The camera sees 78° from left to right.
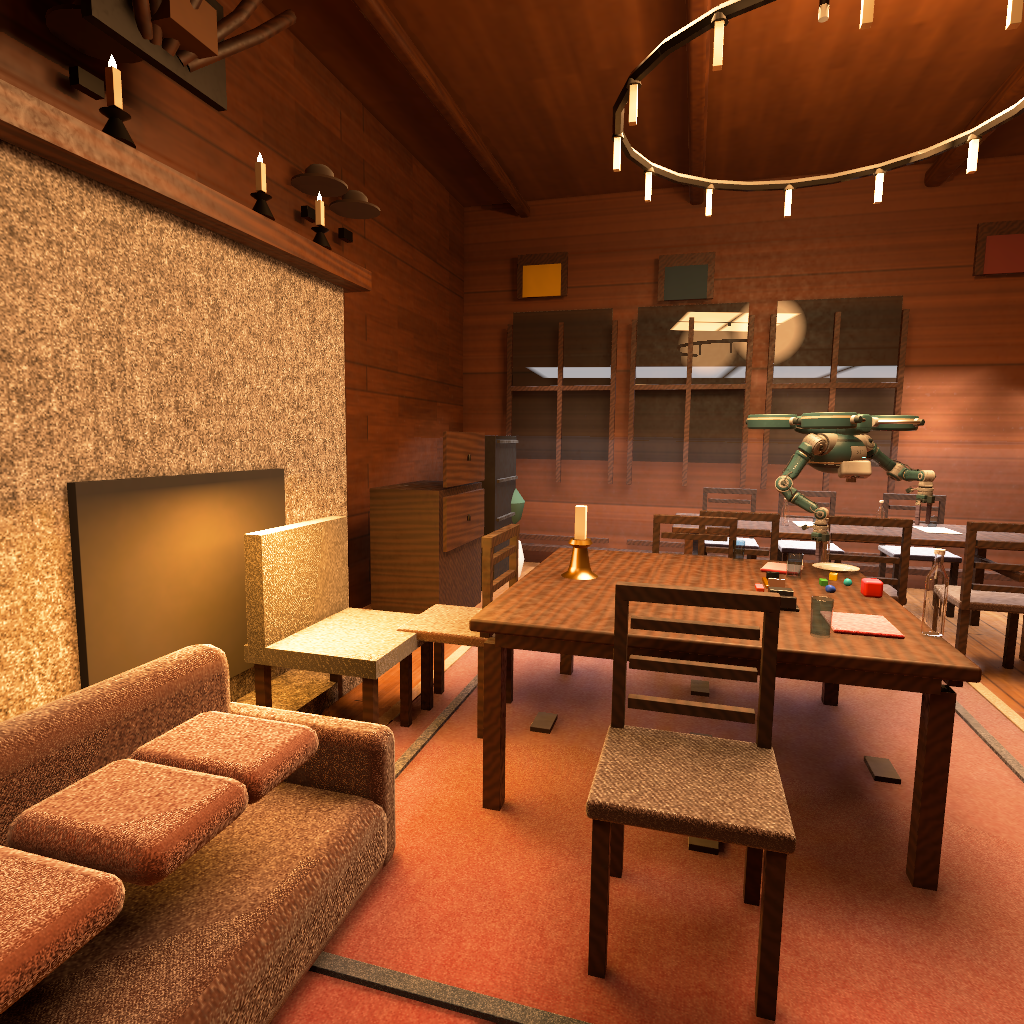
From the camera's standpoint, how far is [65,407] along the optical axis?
2.241m

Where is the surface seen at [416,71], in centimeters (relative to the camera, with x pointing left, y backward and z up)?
(63.2, -416.4, 291.5)

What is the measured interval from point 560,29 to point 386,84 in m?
1.393

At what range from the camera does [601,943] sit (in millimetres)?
1654

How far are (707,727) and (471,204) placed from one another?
608.7 centimetres

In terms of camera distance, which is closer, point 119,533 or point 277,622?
point 119,533

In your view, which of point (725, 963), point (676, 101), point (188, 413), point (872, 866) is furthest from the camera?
point (676, 101)

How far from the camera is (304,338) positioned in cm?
357.9

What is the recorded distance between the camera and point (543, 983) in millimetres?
1647

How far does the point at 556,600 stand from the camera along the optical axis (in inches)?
101.58

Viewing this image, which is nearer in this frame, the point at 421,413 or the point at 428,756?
the point at 428,756

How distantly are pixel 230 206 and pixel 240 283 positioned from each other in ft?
1.211

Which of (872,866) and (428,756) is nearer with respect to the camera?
(872,866)

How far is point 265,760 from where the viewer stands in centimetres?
162.3

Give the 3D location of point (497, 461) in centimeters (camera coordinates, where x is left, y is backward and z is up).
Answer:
(13.3, -578.7, 46.4)

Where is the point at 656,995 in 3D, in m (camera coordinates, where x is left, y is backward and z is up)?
(-0.371, -1.616, -1.242)

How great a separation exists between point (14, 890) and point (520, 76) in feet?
16.952

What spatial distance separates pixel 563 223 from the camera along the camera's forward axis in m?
6.790

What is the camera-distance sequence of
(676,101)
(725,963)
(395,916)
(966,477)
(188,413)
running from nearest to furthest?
(725,963) < (395,916) < (188,413) < (676,101) < (966,477)

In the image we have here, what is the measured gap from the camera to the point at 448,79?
4553mm

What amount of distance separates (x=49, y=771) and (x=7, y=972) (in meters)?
0.629

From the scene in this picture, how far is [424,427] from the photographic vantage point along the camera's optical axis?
248.41 inches

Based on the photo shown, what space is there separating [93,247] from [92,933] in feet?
7.350
